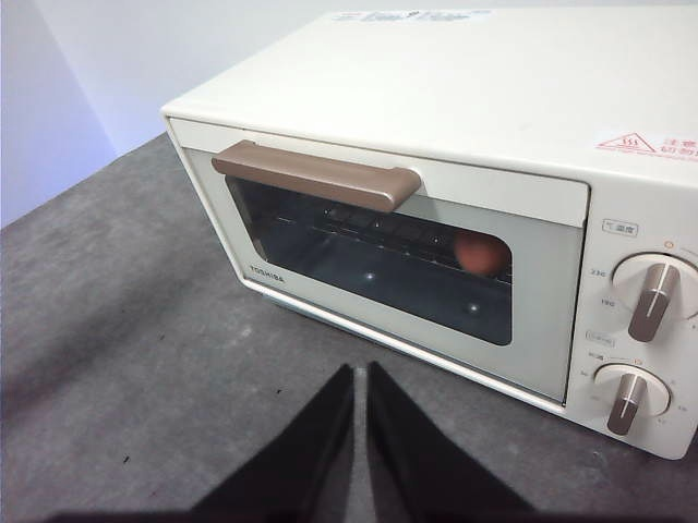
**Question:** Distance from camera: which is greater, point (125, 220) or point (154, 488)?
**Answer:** Point (125, 220)

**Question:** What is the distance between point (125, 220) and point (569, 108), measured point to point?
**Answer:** About 58.9 cm

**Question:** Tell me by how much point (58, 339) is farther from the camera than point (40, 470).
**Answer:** About 11.5 cm

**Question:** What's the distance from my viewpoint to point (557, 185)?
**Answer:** About 21.0 cm

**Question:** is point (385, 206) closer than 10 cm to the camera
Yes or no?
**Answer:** No

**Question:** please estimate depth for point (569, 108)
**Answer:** About 23.9 cm

